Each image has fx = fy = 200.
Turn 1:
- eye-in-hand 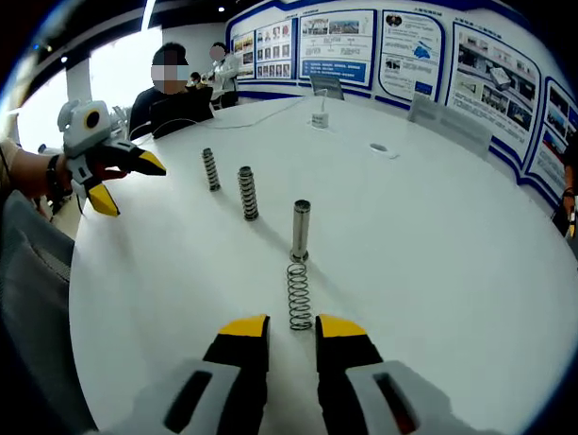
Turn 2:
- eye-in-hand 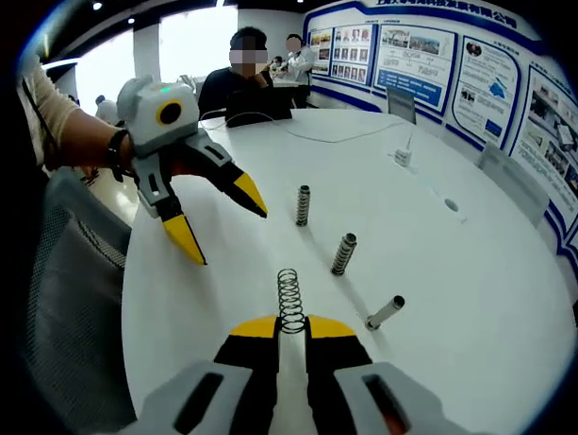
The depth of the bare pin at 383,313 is 5.5 in.
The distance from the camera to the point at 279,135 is 20.3 in.
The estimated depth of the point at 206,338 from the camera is 6.0 in.
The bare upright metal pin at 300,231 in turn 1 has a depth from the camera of 5.7 in.
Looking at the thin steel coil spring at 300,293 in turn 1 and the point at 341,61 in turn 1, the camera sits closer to the thin steel coil spring at 300,293 in turn 1.
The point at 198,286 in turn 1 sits 5.8 in from the camera.
